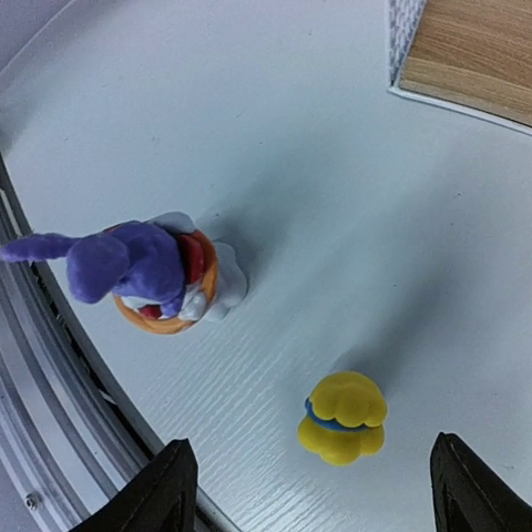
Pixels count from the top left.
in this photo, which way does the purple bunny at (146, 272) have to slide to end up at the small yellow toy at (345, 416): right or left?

Right.

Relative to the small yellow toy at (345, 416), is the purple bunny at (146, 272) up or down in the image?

Up.

